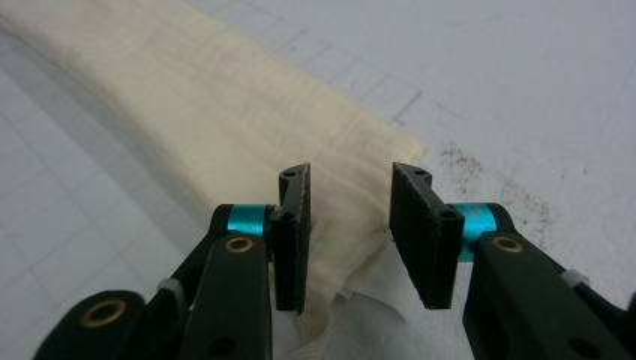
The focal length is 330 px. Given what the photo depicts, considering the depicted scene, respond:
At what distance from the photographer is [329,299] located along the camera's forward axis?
0.348 feet

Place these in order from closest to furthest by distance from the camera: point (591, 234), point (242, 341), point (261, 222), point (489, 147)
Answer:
point (242, 341) → point (261, 222) → point (591, 234) → point (489, 147)

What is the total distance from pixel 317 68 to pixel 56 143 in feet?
0.42

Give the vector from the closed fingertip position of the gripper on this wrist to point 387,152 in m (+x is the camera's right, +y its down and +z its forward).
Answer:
(0.017, -0.017, 0.007)

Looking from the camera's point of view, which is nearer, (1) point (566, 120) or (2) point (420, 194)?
(2) point (420, 194)

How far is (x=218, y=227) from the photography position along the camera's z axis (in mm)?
76

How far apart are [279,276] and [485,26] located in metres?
0.20

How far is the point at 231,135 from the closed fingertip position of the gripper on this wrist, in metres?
0.05

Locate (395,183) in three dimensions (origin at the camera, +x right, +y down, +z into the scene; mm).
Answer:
(23, 1, 96)

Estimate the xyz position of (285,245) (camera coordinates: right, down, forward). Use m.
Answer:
(-0.007, 0.014, 0.070)

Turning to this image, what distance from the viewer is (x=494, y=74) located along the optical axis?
0.17m

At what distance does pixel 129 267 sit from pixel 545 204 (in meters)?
0.16

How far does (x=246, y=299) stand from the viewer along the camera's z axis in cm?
5.2

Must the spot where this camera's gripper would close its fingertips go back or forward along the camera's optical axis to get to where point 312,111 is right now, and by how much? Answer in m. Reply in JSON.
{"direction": "forward", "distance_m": 0.018}

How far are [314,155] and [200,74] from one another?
0.213ft

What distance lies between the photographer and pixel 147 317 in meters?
0.05

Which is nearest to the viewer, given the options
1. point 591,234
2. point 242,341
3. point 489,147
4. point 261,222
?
point 242,341

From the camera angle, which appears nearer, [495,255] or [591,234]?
[495,255]

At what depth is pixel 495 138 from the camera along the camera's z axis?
14.4 centimetres

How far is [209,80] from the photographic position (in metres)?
0.14

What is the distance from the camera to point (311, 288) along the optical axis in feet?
0.32

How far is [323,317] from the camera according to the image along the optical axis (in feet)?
0.34

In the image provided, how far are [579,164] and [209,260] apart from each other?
152 millimetres

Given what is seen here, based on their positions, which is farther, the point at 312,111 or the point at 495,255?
the point at 312,111

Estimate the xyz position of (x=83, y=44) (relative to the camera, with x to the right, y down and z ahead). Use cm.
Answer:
(-11.3, -6.5, 15.5)

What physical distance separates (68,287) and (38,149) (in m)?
0.07

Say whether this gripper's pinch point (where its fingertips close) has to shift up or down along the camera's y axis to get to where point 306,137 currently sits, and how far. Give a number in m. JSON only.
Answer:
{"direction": "up", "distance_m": 0.023}
